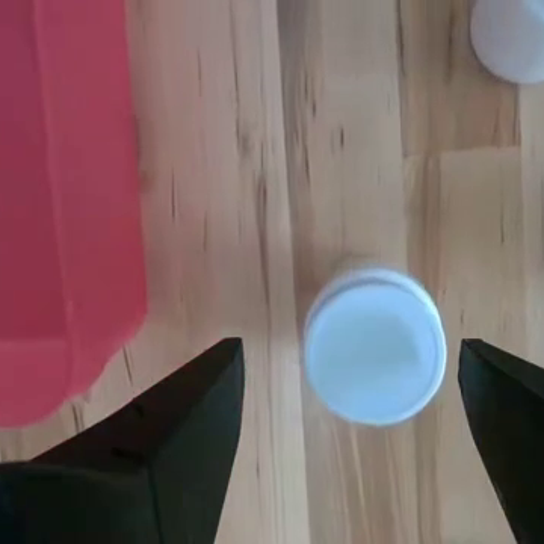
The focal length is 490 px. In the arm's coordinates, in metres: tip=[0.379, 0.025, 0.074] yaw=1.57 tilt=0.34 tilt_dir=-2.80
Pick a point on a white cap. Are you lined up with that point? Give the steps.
White cap: at (375, 349)
Going straight down, the gripper lands at: (358, 345)
Offset right in the picture ≈ 0.004 m
Offset up in the picture ≈ -0.001 m
Picture right, in the arm's axes = (cos(yaw), sin(yaw)) = (cos(1.57), sin(1.57)) = (0.001, 1.000)
Picture up, in the arm's axes = (-sin(yaw), cos(yaw)) = (-1.000, 0.001)
Move = offset right * picture right + offset up * picture up = 0.004 * (0.001, 1.000) + (-0.001) * (-1.000, 0.001) = (0.001, 0.004) m
New position = tip + move = (0.379, 0.025) + (0.001, 0.004) = (0.380, 0.029) m
Distance to move = sqrt(0.001^2 + 0.004^2) = 0.004 m
Lined up (within 0.02 m)? 0.004 < 0.02, so yes
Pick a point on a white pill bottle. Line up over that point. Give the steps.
White pill bottle: at (534, 35)
Going straight down, the gripper lands at: (358, 345)
Offset right in the picture ≈ 0.050 m
Offset up in the picture ≈ 0.086 m
Picture right, in the arm's axes = (cos(yaw), sin(yaw)) = (cos(1.57), sin(1.57)) = (0.001, 1.000)
Picture up, in the arm's axes = (-sin(yaw), cos(yaw)) = (-1.000, 0.001)
Move = offset right * picture right + offset up * picture up = 0.050 * (0.001, 1.000) + 0.086 * (-1.000, 0.001) = (-0.086, 0.050) m
New position = tip + move = (0.379, 0.025) + (-0.086, 0.050) = (0.293, 0.075) m
Distance to move = sqrt((-0.086)^2 + 0.050^2) = 0.099 m
Lined up to begin with (within 0.02 m)? 0.099 >= 0.02, so no
